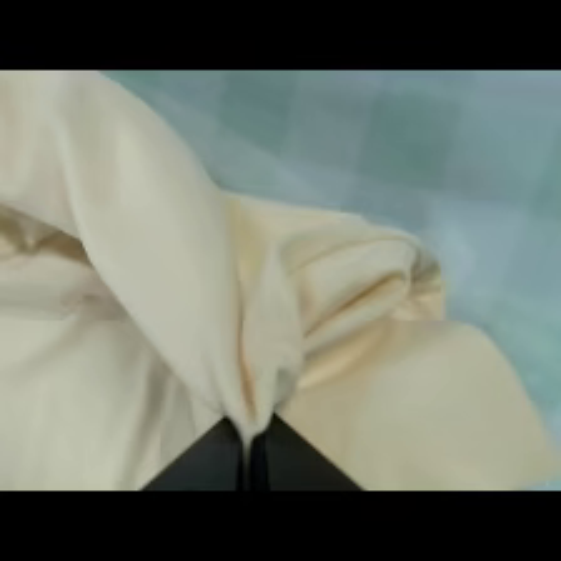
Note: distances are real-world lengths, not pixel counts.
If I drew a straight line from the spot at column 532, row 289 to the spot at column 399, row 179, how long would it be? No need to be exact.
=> 0.08m
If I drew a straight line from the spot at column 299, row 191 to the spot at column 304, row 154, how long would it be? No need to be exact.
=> 0.02m
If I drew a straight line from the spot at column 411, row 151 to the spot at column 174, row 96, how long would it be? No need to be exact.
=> 0.13m
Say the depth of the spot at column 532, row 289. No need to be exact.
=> 0.25m
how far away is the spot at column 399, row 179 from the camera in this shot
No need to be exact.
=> 0.27m
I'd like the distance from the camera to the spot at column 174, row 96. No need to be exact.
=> 0.31m
